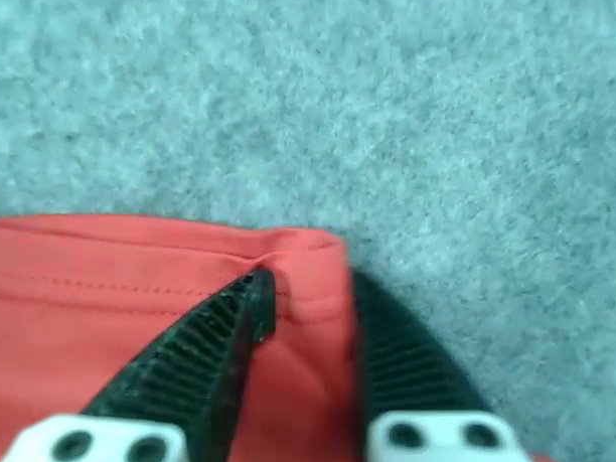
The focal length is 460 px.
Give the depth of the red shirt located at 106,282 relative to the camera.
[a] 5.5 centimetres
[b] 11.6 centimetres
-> b
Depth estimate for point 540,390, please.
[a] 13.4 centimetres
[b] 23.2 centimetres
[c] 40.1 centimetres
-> a
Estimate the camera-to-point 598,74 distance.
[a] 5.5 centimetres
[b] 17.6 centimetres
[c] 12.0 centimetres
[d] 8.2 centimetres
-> c
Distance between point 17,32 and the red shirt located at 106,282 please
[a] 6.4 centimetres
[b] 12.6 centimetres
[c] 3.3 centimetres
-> a
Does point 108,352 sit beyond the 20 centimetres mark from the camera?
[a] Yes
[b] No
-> b
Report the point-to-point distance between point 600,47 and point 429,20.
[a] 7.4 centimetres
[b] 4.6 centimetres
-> b
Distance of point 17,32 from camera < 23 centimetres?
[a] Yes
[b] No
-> a
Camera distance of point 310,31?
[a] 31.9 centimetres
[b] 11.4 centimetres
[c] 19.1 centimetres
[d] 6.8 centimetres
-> b
